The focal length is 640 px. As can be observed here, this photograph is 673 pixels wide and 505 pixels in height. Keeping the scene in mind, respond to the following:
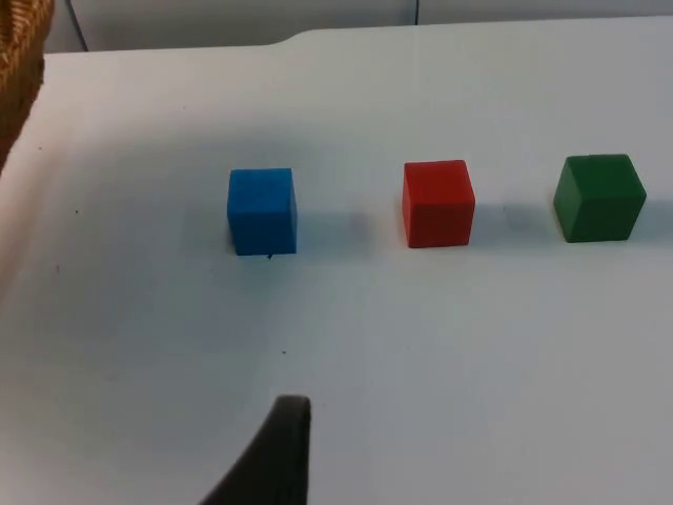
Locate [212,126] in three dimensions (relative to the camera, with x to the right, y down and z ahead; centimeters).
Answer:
(-12.3, -14.4, 64.4)

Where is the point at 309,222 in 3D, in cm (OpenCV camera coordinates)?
(-2.2, -4.2, 55.1)

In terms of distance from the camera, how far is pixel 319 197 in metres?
0.570

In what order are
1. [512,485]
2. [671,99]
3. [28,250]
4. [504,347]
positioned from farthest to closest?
[671,99] → [28,250] → [504,347] → [512,485]

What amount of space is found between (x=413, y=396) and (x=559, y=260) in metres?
0.171

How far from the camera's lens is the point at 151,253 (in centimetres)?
53.6

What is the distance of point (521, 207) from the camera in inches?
21.63

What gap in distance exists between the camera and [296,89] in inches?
26.71

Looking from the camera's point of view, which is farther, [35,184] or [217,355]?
[35,184]

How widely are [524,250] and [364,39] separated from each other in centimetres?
35.1

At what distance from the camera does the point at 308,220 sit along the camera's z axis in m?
0.553

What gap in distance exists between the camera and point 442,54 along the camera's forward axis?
707 millimetres

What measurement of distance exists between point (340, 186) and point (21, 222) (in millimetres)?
282

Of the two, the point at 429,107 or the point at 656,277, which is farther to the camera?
the point at 429,107

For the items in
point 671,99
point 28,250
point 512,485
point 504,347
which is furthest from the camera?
point 671,99

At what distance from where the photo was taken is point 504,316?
1.564 feet

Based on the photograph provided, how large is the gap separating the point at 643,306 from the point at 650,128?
21.8cm

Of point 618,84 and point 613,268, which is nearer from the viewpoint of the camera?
point 613,268

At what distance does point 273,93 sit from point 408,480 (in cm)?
43.5

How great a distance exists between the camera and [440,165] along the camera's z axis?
518 mm

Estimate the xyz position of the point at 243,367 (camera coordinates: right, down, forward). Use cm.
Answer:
(-6.6, 7.0, 45.9)

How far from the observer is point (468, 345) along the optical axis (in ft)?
1.516

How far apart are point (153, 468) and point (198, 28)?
1.932 ft
